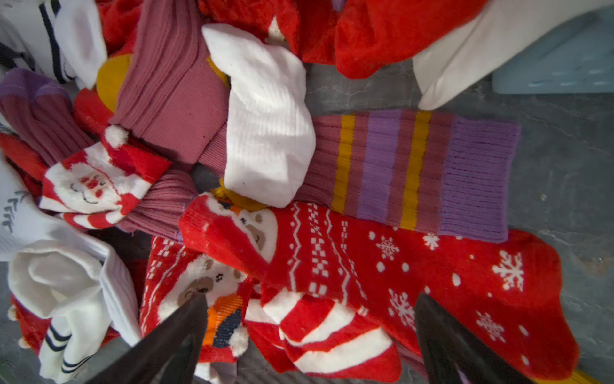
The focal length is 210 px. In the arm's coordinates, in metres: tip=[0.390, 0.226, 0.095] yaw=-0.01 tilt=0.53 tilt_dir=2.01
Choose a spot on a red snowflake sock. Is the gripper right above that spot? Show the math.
Red snowflake sock: at (365, 264)
Going straight down, the gripper lands at: (314, 299)
Error right in the image ≈ 0.024 m
Error up in the image ≈ 0.002 m
Image right, in the arm's axes = (cos(yaw), sin(yaw)) = (cos(-0.01), sin(-0.01)) = (1.000, -0.010)
Image up, in the arm's axes = (-sin(yaw), cos(yaw)) = (0.010, 1.000)
Move = error right × image right + error up × image up = 0.024 × (1.000, -0.010) + 0.002 × (0.010, 1.000) = (0.024, 0.002) m
New position = tip + move = (0.390, 0.226) + (0.024, 0.002) = (0.414, 0.228) m
Length of the move = √(0.024² + 0.002²) = 0.024 m
Lined up (within 0.02 m)? 0.024 ≥ 0.02, so no
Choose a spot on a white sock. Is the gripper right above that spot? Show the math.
White sock: at (271, 136)
Going straight down, the gripper lands at: (314, 299)
Error right in the image ≈ -0.040 m
Error up in the image ≈ 0.084 m
Image right, in the arm's axes = (cos(yaw), sin(yaw)) = (cos(-0.01), sin(-0.01)) = (1.000, -0.010)
Image up, in the arm's axes = (-sin(yaw), cos(yaw)) = (0.010, 1.000)
Move = error right × image right + error up × image up = -0.040 × (1.000, -0.010) + 0.084 × (0.010, 1.000) = (-0.039, 0.084) m
New position = tip + move = (0.390, 0.226) + (-0.039, 0.084) = (0.351, 0.310) m
Length of the move = √((-0.039)² + 0.084²) = 0.093 m
Lined up (within 0.02 m)? 0.093 ≥ 0.02, so no
